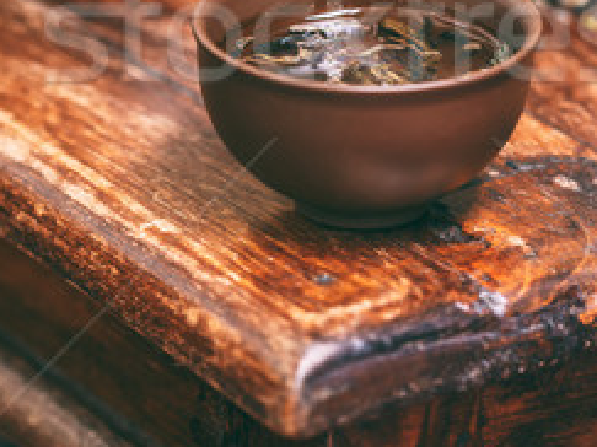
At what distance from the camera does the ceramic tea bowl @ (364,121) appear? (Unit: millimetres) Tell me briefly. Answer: Estimated at 497 mm.
